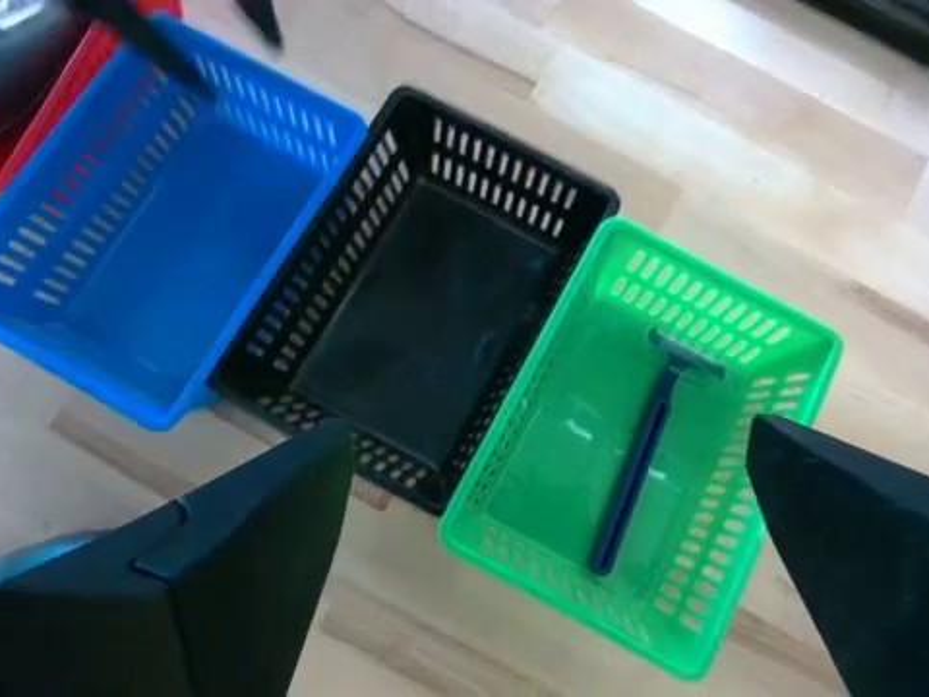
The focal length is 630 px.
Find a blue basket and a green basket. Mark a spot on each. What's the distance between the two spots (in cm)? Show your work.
Blue basket: at (111, 270), depth: about 30.7 cm
Green basket: at (523, 515), depth: about 29.4 cm
Gap across the image: about 23.2 cm
Depth gap = 30.7 - 29.4 = 1.3 cm
Total distance = sqrt(gap across the image^2 + depth gap^2) = sqrt(23.2^2 + 1.3^2) = 23.2 cm
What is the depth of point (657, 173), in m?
0.338
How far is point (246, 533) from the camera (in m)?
0.070
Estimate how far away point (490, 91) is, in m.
0.342
